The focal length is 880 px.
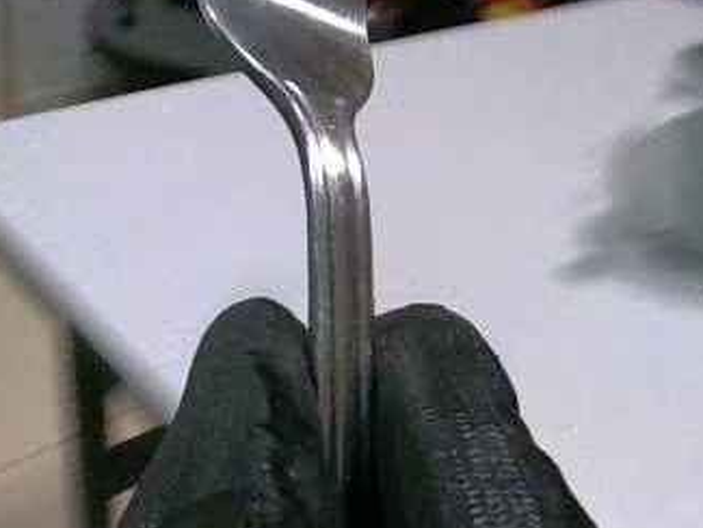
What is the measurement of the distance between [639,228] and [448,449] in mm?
368

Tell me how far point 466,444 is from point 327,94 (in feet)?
0.177

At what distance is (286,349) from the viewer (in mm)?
81

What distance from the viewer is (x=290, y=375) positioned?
0.078m

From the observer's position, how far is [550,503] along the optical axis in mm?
64

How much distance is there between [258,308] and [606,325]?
279 mm

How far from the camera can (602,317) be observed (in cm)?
34.9

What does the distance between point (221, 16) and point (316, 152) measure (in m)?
0.023

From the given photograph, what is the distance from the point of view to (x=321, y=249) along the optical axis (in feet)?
0.298

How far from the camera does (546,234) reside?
0.403 m

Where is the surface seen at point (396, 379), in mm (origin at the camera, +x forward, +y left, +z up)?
(79, -4, -10)

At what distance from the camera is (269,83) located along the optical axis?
0.348ft

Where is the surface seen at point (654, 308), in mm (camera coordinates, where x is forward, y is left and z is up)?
(358, -119, -18)

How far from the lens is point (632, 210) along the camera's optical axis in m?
0.429

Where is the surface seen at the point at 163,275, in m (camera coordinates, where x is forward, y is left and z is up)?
(0.356, 0.077, -0.005)

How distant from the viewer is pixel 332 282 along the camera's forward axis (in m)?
0.089

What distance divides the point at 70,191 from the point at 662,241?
0.903 feet
